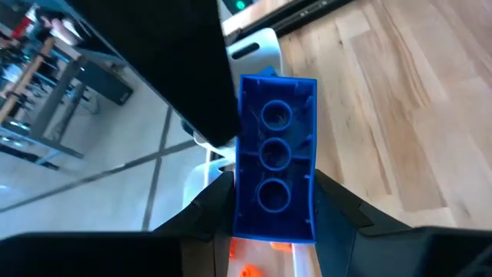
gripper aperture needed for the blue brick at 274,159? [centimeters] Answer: 3.1 cm
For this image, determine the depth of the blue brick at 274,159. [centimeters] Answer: 10.2 cm
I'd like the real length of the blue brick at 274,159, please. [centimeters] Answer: 6.4 cm
